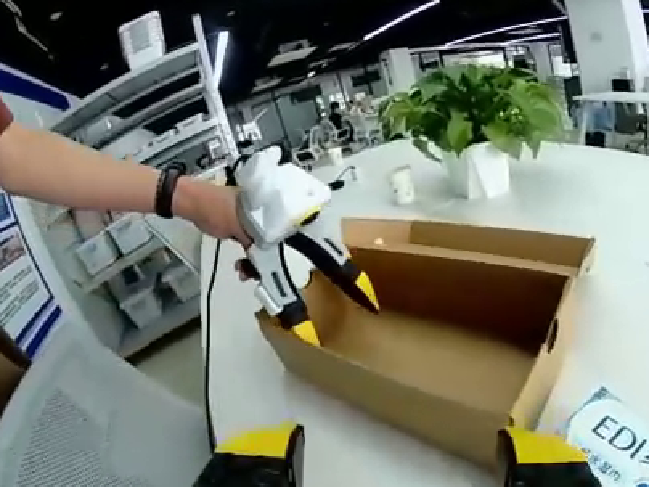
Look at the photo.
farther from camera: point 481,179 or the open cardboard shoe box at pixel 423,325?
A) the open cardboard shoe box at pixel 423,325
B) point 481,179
B)
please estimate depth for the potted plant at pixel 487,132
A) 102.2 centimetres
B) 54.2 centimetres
B)
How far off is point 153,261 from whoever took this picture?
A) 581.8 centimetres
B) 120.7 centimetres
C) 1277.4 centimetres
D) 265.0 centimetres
D)
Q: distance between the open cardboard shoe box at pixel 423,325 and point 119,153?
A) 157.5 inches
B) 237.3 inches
A)
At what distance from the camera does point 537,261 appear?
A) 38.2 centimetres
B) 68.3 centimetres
A)
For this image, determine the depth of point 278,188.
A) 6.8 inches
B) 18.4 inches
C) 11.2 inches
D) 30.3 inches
C)
